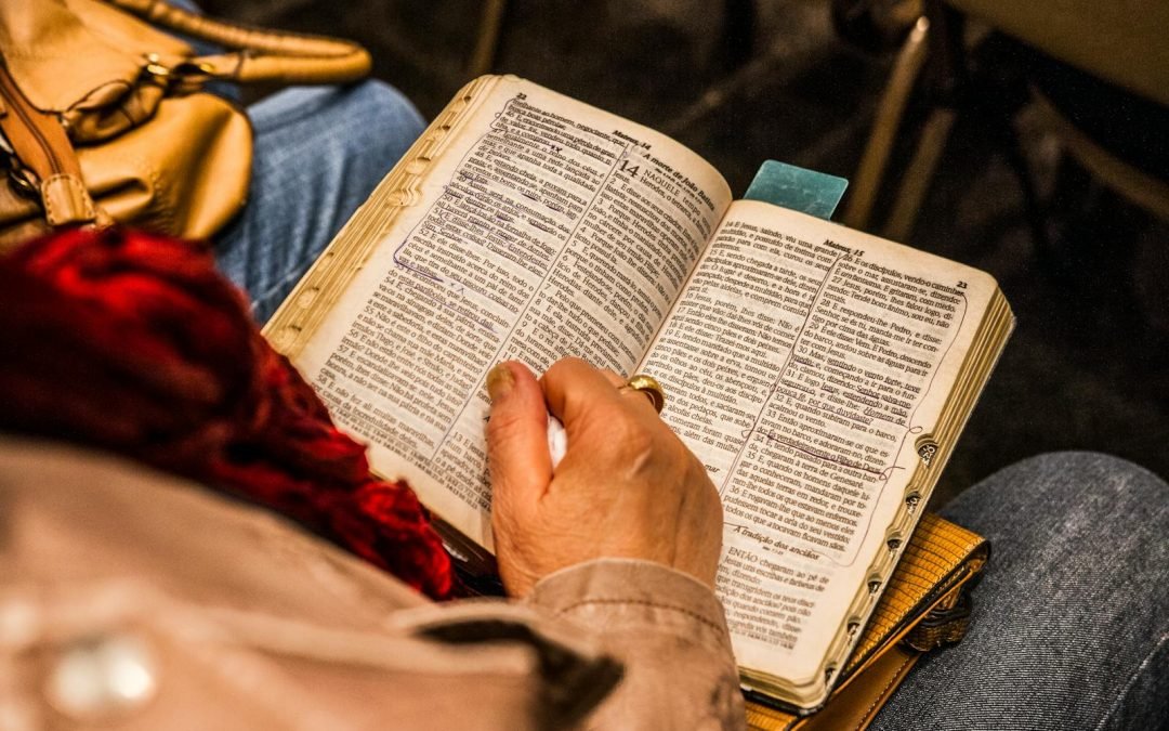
Width-wise, the book page at 810,408 comes in at one hundred eleven millimetres.
End to end, the open bible at 669,304 spans about two hundred forty millimetres.
Seen from the camera, of the open bible at 669,304 and the beige jacket sleeve at 653,643 the further one is the open bible.
